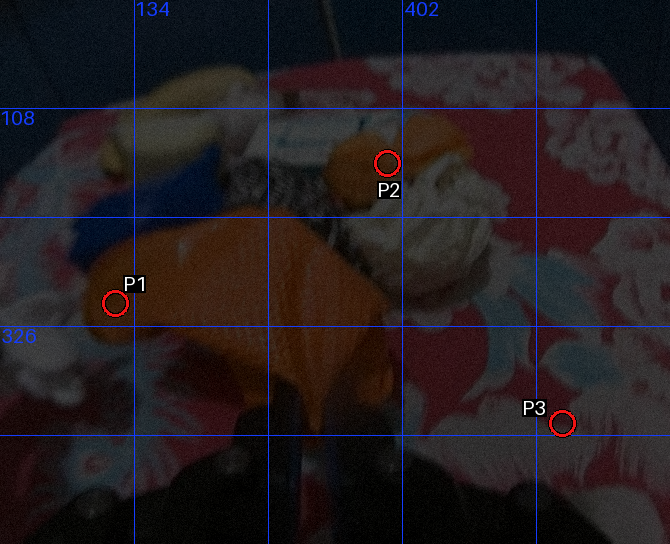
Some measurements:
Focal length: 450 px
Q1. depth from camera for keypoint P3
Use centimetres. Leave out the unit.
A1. 14.2

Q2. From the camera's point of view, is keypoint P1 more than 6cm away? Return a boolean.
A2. True

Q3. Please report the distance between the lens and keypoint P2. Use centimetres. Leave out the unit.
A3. 19.7

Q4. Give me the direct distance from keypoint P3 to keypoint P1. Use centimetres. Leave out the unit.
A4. 16.3

